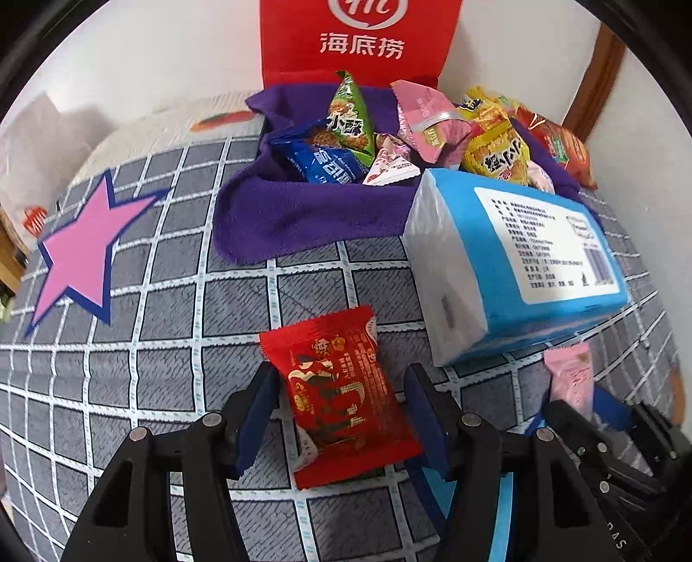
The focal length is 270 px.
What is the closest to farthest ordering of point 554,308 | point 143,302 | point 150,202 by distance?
point 554,308 < point 143,302 < point 150,202

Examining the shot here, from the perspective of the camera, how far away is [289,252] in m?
0.150

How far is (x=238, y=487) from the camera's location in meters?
0.090

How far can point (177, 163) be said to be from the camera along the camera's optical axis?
184 millimetres

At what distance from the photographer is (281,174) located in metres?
0.137

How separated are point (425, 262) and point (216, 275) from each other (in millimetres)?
114

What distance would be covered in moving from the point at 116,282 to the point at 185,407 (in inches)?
3.99

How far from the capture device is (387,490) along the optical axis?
95 millimetres

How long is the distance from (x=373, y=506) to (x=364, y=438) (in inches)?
1.44

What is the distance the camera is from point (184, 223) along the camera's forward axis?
156 millimetres

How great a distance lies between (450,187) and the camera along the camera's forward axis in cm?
10.8

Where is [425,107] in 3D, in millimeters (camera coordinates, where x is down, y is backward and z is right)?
(-138, -146, 61)

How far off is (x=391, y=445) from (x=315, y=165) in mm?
167

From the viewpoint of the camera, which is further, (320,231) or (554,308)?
(320,231)

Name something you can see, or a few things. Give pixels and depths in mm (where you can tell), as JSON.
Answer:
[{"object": "red paper bag", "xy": [358, 39]}, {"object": "grey checked cloth", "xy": [172, 346], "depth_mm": 118}, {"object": "purple cloth", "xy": [302, 215], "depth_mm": 135}, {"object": "red snack packet", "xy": [341, 389], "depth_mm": 102}]

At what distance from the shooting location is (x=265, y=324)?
13.0 cm

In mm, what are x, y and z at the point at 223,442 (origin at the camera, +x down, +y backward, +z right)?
(43, -66, -35)

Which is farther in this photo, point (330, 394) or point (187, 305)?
point (187, 305)
